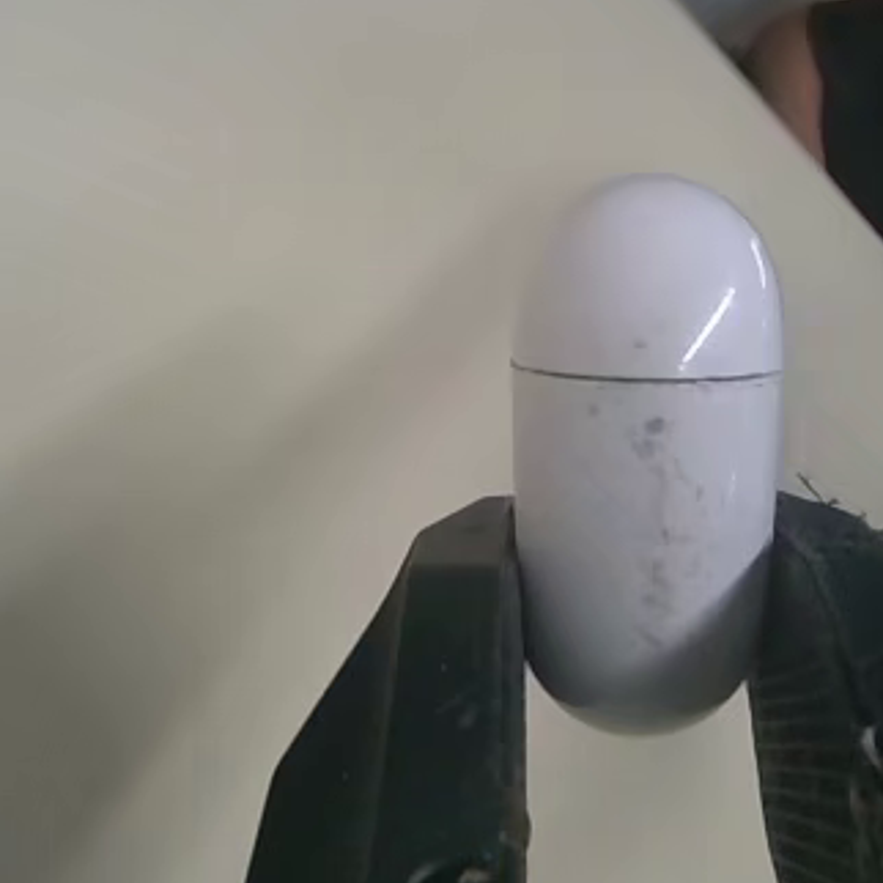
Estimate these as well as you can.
Am I right that the rounded lid is wider than 2 inches? Answer: no
Guess how far the rounded lid is from the lens. Report lengths in inches. Answer: The rounded lid sits about 3.0 inches away.
